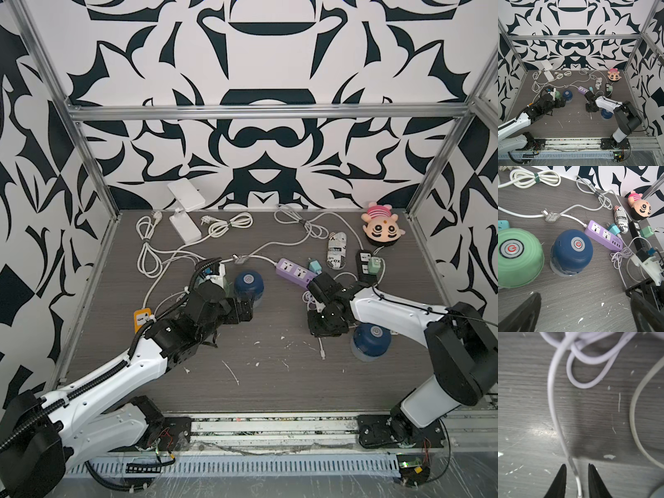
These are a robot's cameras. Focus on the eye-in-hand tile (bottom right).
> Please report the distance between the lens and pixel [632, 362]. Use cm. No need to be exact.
7
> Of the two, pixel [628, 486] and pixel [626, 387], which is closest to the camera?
pixel [626, 387]
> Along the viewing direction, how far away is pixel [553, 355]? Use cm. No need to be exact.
8
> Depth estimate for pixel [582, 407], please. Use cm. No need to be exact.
9
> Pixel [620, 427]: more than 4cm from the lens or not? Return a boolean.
True
